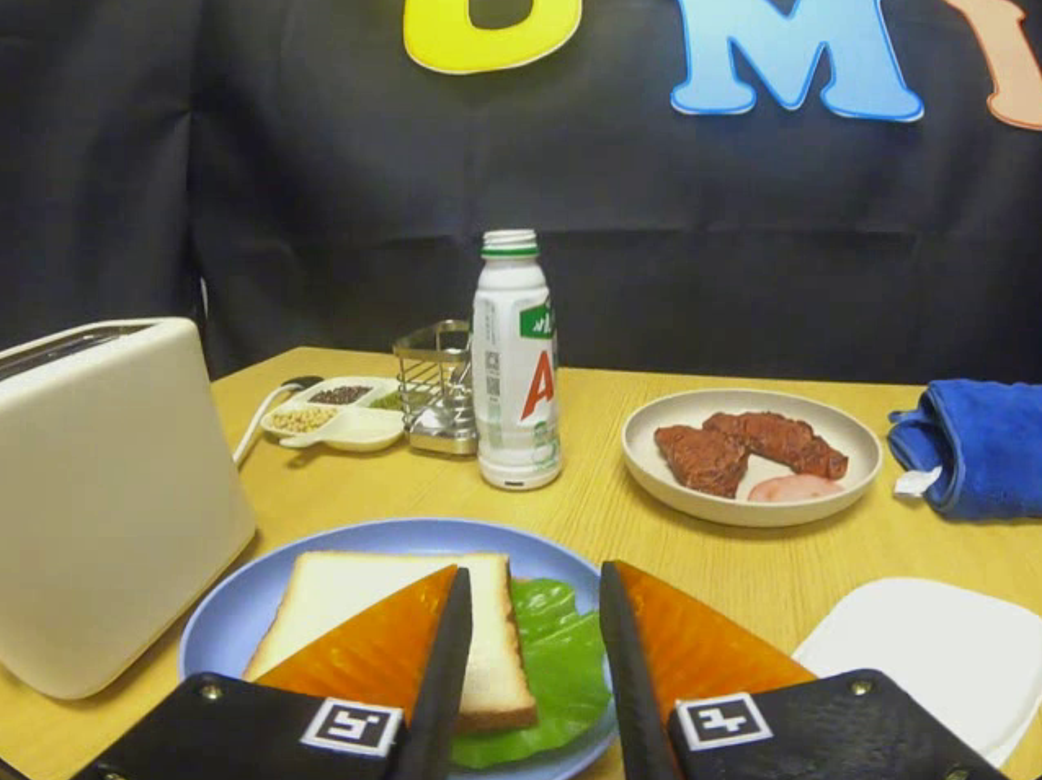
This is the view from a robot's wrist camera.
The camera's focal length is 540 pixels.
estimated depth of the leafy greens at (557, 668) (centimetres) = 19
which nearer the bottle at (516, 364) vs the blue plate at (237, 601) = blue plate
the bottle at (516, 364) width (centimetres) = 6
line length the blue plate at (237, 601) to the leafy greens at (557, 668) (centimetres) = 17
